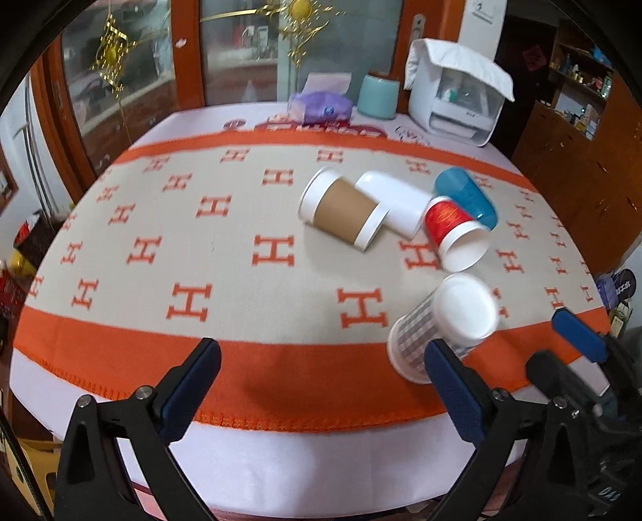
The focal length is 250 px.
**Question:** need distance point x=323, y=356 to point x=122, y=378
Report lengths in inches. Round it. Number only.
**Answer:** 8

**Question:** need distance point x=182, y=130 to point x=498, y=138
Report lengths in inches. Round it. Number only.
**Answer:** 111

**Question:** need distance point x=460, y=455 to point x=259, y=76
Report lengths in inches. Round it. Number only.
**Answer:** 37

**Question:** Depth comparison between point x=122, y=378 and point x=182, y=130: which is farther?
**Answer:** point x=182, y=130

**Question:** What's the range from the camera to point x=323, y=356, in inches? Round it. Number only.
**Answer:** 8

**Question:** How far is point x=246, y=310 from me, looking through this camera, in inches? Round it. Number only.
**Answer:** 9

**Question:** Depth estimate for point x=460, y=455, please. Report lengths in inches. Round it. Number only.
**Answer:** 6

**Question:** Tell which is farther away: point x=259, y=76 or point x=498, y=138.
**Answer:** point x=498, y=138

